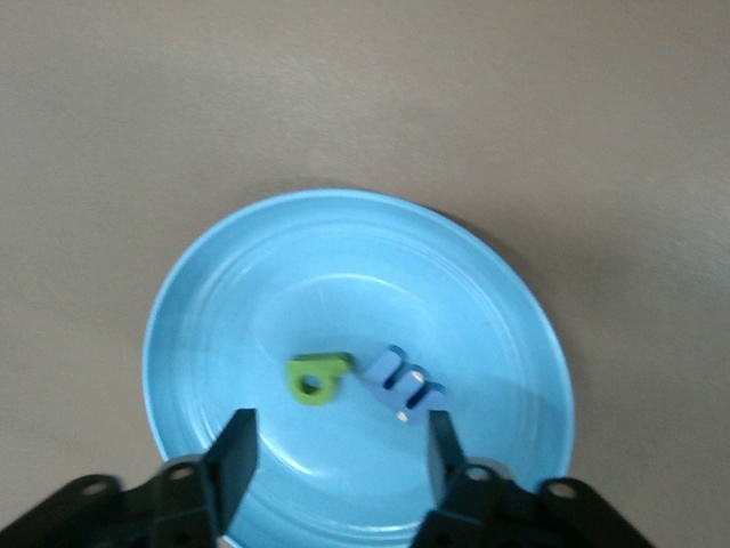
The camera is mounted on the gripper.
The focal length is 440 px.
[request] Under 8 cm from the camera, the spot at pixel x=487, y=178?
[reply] no
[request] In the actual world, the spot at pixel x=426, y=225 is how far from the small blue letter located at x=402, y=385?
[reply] ~7.6 cm
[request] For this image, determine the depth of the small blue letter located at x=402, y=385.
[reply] ~20.6 cm
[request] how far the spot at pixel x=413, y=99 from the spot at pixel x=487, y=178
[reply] ~4.6 cm
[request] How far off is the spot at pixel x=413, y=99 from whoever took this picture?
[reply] ~18.9 cm
